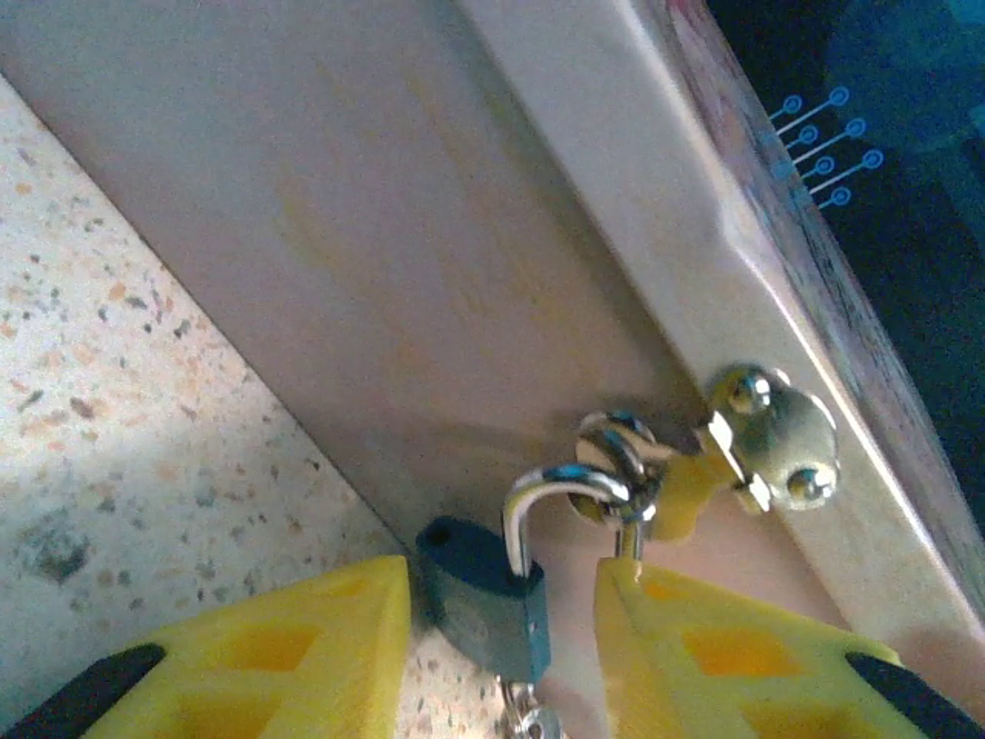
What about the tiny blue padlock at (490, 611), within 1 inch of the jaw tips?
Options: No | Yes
Yes
